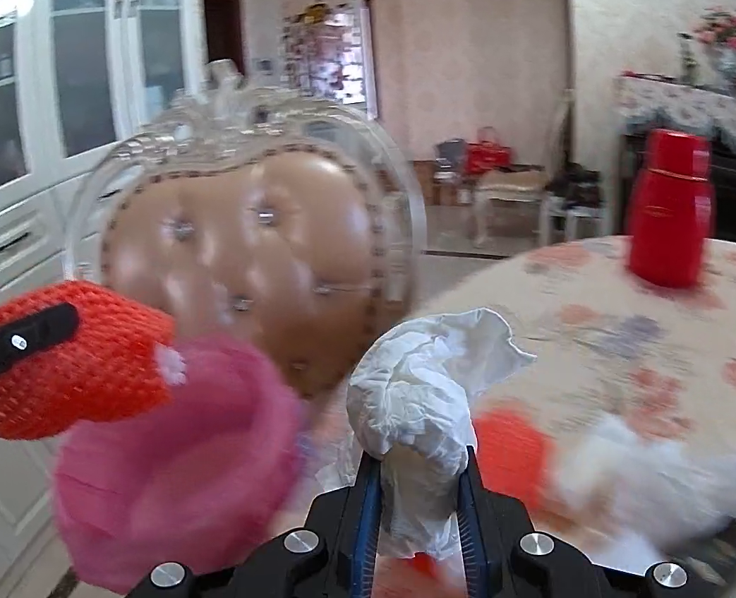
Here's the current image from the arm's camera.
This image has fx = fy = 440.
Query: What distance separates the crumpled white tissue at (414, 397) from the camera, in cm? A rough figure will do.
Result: 12 cm
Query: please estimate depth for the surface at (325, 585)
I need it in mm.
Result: 65 mm
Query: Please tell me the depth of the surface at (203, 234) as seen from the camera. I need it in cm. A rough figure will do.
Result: 58 cm
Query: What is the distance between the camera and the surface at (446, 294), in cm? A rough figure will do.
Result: 59 cm
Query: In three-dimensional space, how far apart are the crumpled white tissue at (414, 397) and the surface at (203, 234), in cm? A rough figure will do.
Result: 54 cm
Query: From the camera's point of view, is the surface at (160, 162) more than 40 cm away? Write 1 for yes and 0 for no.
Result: 1
